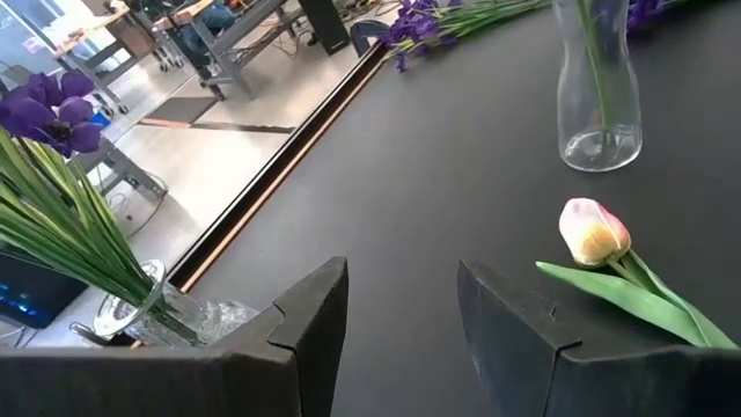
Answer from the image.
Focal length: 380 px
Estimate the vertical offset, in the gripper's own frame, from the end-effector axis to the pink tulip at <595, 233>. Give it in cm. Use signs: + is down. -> 3.5
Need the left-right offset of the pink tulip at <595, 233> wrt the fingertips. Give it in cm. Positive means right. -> 12.5
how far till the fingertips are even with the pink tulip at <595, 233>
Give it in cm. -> 11.4
